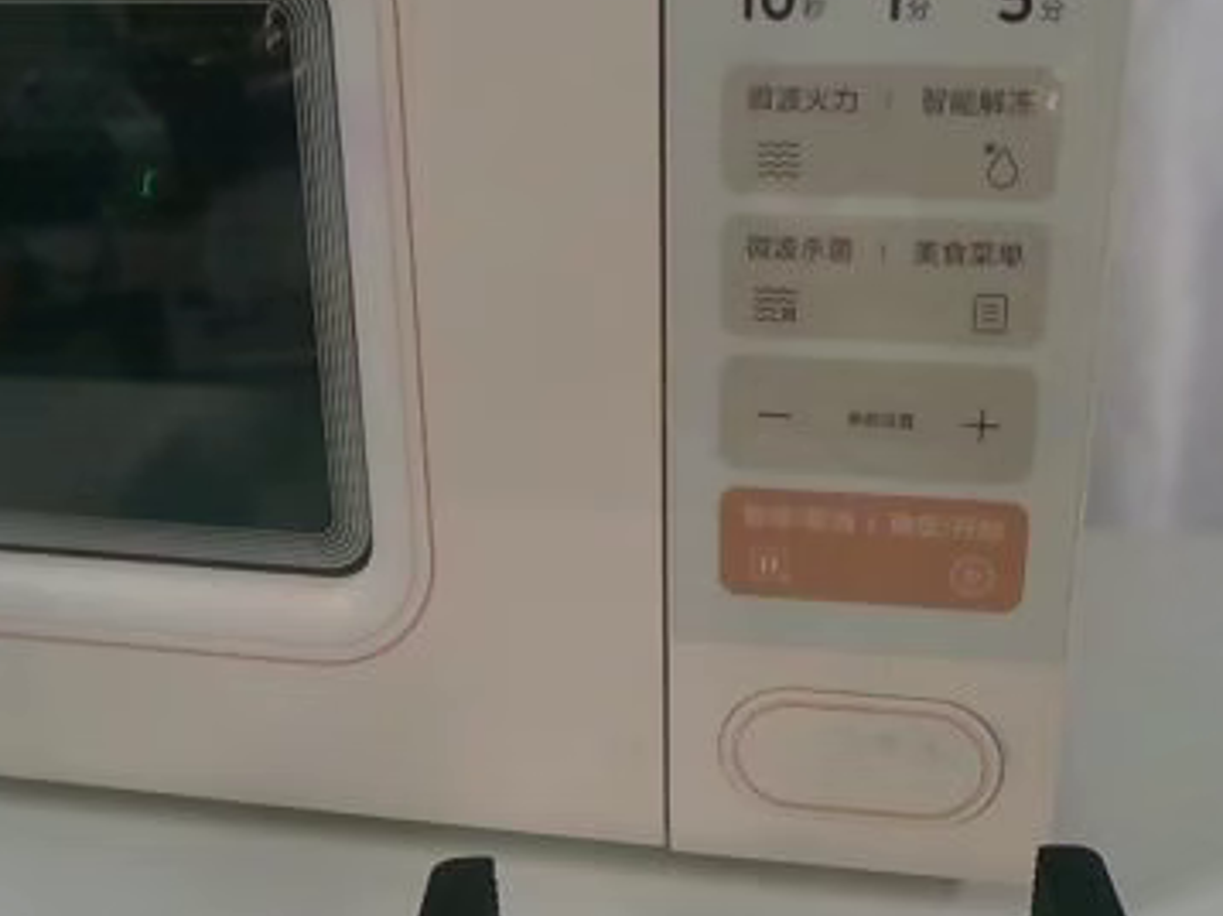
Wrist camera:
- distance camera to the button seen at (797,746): 0.278 m
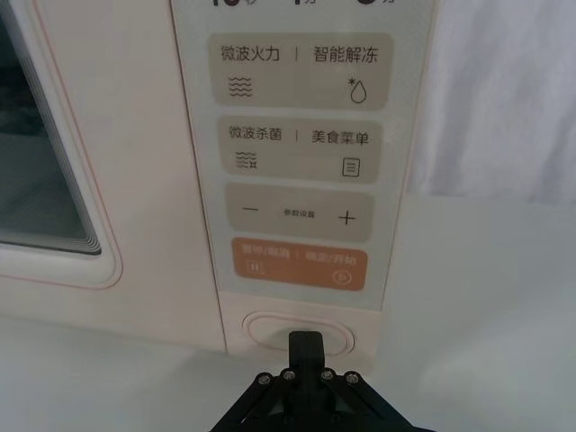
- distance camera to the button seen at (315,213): 0.139 m
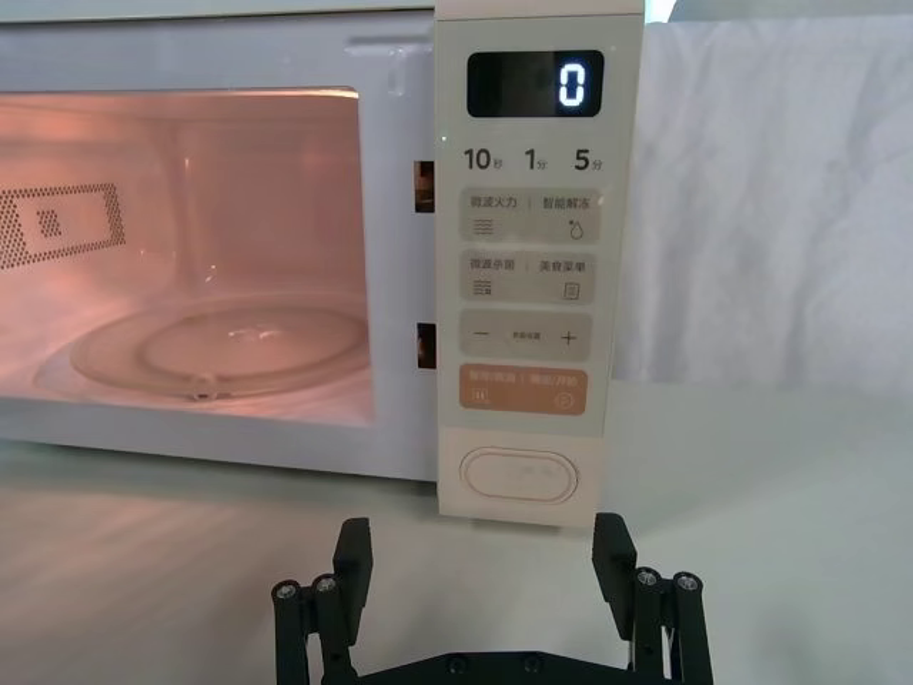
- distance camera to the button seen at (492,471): 0.278 m
